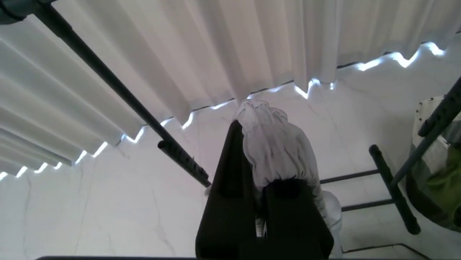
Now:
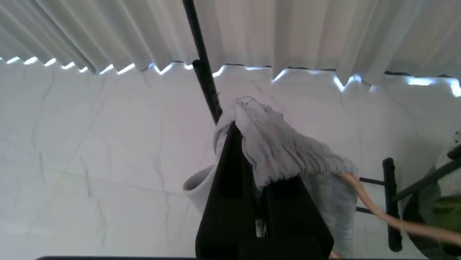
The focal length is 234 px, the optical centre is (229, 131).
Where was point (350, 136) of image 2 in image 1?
[331, 137]
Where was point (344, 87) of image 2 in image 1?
[307, 93]
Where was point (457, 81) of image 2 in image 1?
[399, 53]
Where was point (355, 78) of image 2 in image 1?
[314, 81]
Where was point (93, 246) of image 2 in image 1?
out of view
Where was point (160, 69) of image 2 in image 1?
[133, 137]
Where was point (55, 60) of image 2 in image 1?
[25, 168]
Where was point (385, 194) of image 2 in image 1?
[383, 181]
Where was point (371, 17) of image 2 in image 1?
[303, 30]
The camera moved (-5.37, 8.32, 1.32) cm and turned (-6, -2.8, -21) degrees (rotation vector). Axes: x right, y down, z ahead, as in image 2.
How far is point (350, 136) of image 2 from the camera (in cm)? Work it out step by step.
Same point in image 1: (331, 137)
Lens distortion: small
Without the rotation = (331, 137) rotated by (6, 2.8, 21) degrees = (339, 152)
Parallax in y = 152 - 136 = 16 px
Pixels from centre = 152 - 131 = 21 px
Depth = (focal length * move down - pixels from centre * move ahead) / parallax = (234 * 8.32 - 21 * 1.32) / 16 = (1946.88 - 27.72) / 16 = 1919.16 / 16 = 119.9 cm
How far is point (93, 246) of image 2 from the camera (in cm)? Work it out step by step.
Same point in image 1: out of view, so can't triangulate
Estimated depth ≈ 109.3 cm
